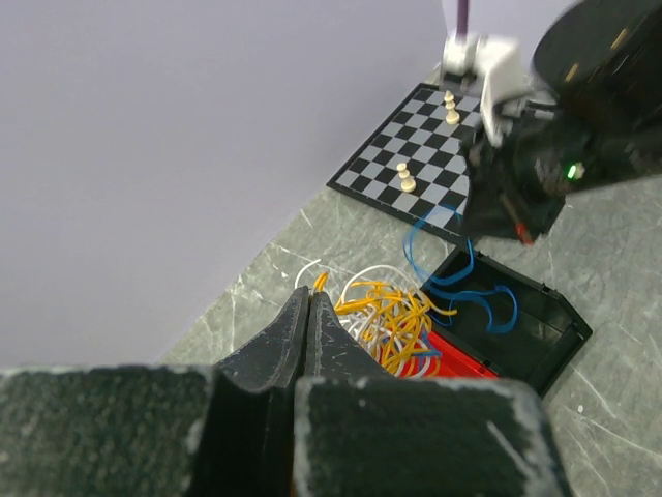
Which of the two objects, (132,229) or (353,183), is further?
(353,183)

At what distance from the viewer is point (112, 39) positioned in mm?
502

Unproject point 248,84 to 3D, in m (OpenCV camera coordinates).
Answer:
(-0.129, -0.265, 0.642)

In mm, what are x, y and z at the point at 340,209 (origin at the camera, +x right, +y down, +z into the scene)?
(22, -79, 777)

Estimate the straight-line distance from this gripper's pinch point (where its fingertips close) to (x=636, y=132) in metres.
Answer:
0.22

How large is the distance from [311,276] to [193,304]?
23.3cm

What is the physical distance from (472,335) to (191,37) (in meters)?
0.56

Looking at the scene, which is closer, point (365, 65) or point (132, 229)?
point (132, 229)

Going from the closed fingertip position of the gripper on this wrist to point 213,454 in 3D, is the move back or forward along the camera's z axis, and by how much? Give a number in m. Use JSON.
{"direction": "back", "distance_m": 0.111}

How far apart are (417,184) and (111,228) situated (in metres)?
0.50

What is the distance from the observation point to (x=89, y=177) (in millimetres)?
554

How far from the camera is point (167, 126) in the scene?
58.9 cm

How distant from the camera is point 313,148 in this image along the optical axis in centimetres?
77.9

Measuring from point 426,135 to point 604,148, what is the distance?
0.54 meters

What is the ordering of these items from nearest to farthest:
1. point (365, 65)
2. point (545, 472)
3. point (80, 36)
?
point (545, 472)
point (80, 36)
point (365, 65)

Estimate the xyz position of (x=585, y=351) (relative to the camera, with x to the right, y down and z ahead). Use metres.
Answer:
(0.309, 0.121, 0.482)

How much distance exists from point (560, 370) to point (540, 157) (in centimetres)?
29.0

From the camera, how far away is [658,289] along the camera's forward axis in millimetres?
488

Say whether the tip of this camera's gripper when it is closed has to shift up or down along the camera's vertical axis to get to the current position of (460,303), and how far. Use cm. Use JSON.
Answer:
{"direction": "down", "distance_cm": 5.7}

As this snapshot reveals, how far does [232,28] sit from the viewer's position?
589 millimetres

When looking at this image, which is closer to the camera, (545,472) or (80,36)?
(545,472)

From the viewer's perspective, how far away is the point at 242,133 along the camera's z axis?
671 millimetres

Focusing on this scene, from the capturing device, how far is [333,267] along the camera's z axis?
2.318ft

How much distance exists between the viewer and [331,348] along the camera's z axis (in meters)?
0.09

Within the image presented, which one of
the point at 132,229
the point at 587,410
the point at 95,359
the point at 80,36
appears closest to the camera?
the point at 587,410

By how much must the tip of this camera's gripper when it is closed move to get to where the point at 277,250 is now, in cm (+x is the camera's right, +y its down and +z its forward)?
(-9.4, -2.0, 63.5)

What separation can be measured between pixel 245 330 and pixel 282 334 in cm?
63.1
